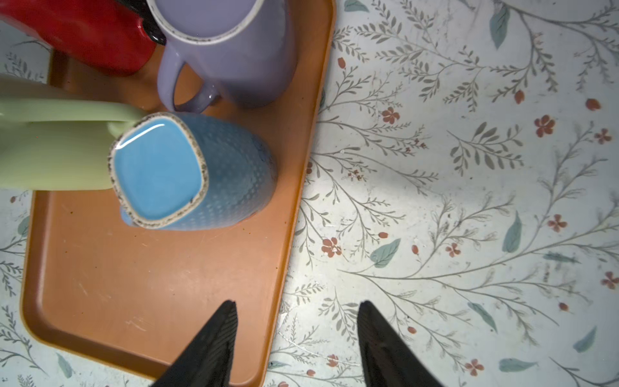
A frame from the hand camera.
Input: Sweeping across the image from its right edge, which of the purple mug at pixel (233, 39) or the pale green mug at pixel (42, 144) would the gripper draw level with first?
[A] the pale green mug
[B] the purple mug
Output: B
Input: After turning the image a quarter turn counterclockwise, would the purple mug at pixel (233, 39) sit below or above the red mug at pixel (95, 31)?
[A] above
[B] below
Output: A
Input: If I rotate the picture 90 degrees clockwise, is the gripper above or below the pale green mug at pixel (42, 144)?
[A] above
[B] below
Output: B
